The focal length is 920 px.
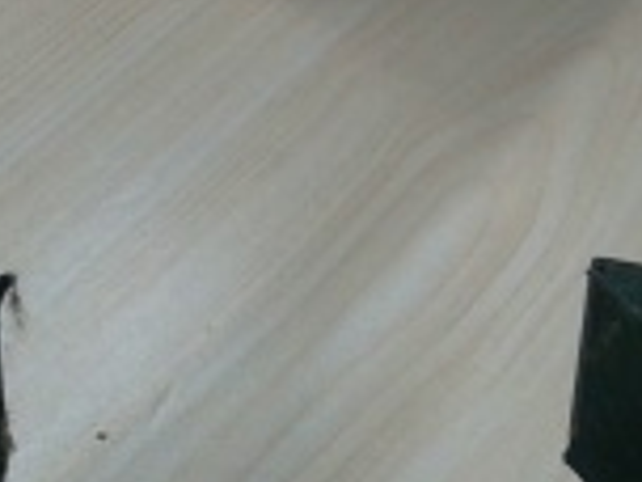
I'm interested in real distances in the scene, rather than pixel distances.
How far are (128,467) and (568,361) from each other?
8.6 centimetres

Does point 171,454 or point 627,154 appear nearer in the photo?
point 171,454

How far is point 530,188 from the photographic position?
0.656ft

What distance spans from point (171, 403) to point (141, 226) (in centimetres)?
3.7

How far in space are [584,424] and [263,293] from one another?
0.287 feet

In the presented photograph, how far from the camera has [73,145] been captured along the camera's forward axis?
0.611 ft

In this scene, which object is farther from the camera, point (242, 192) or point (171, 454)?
point (242, 192)

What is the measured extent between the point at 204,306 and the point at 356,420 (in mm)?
35

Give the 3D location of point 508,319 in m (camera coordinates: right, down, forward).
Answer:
(0.036, 0.015, 0.184)

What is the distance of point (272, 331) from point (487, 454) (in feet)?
0.147

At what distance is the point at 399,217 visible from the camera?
191 millimetres

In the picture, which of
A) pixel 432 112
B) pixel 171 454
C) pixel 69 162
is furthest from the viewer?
pixel 432 112

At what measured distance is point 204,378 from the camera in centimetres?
16.6

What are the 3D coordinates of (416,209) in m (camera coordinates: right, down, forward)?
(0.019, -0.006, 0.193)

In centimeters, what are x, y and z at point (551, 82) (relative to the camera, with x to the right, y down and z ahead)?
(5.1, -3.6, 21.5)

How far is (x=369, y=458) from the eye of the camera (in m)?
0.165

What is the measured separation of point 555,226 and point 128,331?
0.298 ft

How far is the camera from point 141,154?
0.617ft

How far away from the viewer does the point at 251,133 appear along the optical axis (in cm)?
19.5

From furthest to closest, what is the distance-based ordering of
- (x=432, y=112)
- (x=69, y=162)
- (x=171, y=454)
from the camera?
(x=432, y=112) → (x=69, y=162) → (x=171, y=454)

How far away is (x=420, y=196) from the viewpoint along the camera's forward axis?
194 millimetres

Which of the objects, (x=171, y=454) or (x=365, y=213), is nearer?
(x=171, y=454)

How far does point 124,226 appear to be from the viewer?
17.9 cm
